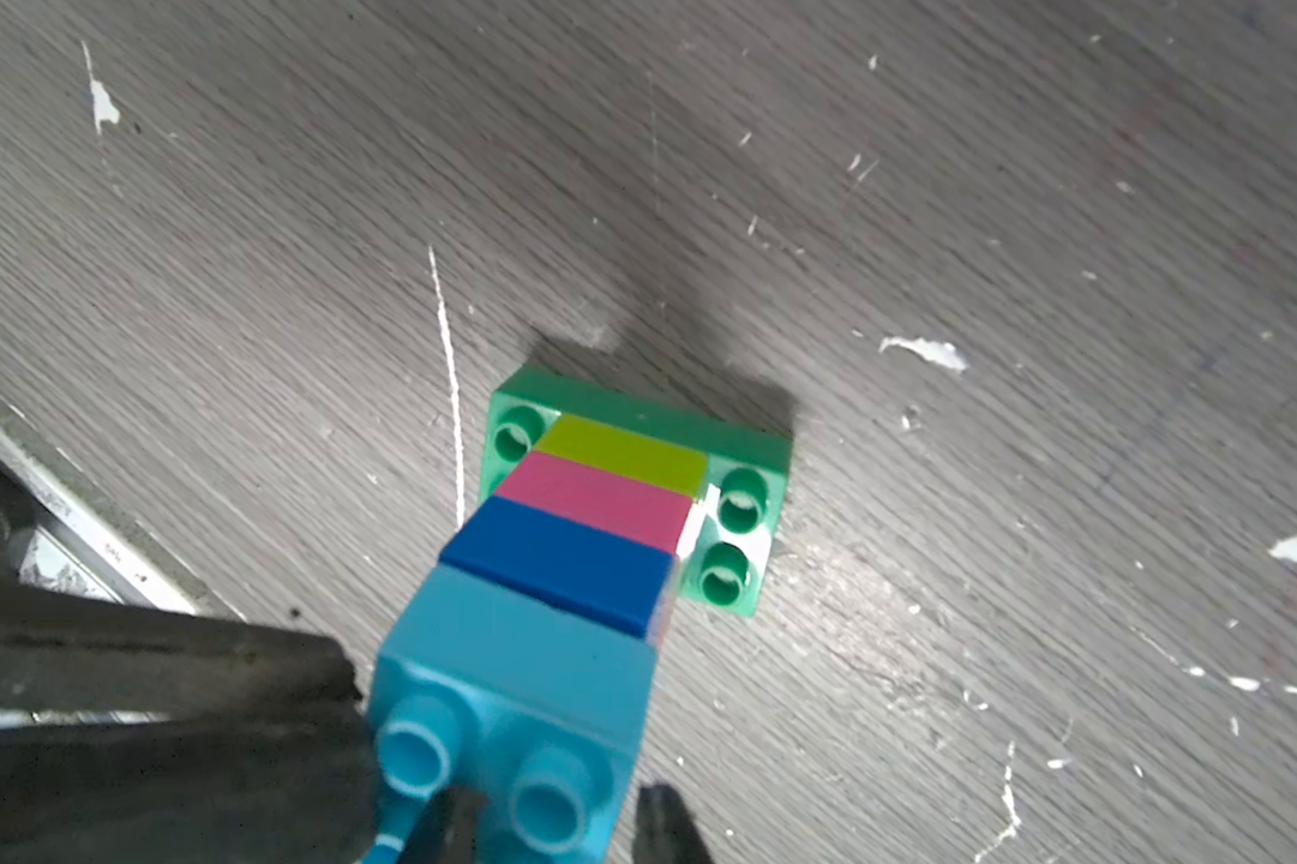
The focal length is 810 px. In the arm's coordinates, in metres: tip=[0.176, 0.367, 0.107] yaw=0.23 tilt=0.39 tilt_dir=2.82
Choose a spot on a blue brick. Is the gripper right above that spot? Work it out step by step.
Blue brick: pixel (511, 694)
Spot straight below the gripper: (575, 822)
Offset right in the picture ≈ -0.008 m
Offset up in the picture ≈ 0.015 m
Picture right, in the arm's axes = (cos(yaw), sin(yaw)) = (cos(0.23), sin(0.23)) = (0.974, 0.228)
Picture up, in the arm's axes = (-sin(yaw), cos(yaw)) = (-0.228, 0.974)
Move = offset right · picture right + offset up · picture up = -0.008 · (0.974, 0.228) + 0.015 · (-0.228, 0.974) = (-0.011, 0.013) m
Goal = tip + move = (0.176, 0.367) + (-0.011, 0.013) = (0.165, 0.380) m
Length of the move = √((-0.011)² + 0.013²) = 0.017 m
Lined up (within 0.02 m)? 0.017 < 0.02, so yes
